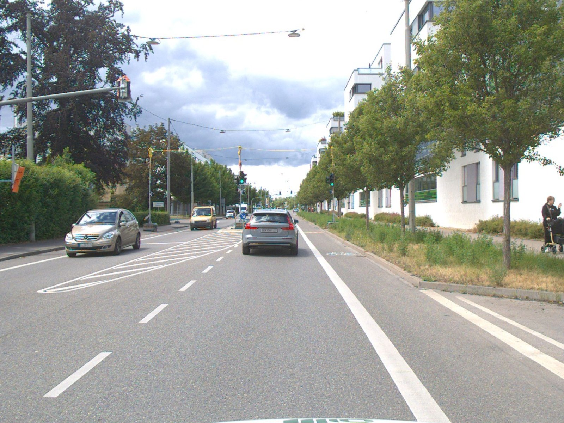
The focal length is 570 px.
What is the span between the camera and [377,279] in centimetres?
1246

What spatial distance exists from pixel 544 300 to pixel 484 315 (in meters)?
1.91

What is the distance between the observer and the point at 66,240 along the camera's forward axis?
28.8 metres

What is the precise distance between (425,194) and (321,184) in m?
9.00

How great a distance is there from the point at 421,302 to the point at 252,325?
3.32 metres

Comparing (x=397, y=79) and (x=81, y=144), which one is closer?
(x=397, y=79)

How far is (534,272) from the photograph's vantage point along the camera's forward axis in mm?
11158

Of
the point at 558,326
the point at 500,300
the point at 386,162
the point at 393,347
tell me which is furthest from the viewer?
the point at 386,162

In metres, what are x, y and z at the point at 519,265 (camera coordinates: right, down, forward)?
(4.90, 1.07, 11.62)

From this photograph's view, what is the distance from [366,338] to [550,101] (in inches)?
253

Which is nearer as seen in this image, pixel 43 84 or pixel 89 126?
pixel 43 84

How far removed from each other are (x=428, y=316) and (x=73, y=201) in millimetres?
26315

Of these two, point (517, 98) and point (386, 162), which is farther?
point (386, 162)

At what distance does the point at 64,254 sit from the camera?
2170 centimetres

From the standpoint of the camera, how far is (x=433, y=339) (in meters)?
6.77

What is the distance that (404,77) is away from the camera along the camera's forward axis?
21.6 m

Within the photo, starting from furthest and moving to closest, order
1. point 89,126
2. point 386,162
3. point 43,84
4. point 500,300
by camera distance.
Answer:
point 89,126 > point 43,84 > point 386,162 > point 500,300

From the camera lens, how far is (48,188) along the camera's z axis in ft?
90.8

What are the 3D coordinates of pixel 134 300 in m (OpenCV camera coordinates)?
(-2.46, 1.42, 9.57)

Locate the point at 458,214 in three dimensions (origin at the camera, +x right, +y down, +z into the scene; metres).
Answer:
(11.81, 0.19, 37.67)

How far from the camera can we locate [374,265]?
15.4 m

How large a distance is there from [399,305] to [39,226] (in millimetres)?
22333

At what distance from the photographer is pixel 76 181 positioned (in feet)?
102
